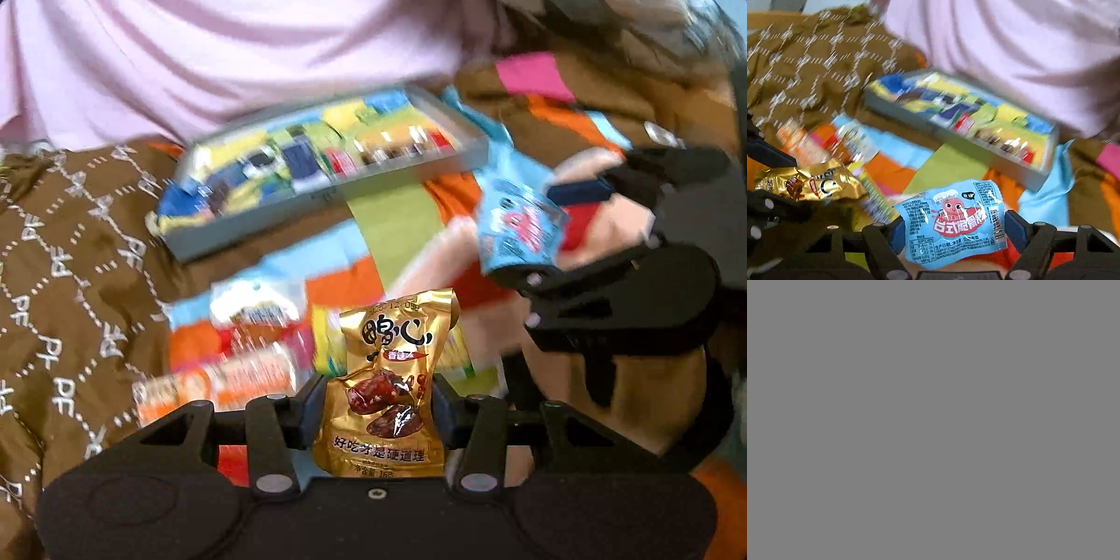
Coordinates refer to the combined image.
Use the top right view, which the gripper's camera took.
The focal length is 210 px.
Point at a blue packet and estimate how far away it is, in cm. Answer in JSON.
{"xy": [954, 221], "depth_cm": 13.6}
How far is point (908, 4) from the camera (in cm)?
49.2
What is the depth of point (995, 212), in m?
0.15
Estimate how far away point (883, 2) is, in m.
0.55
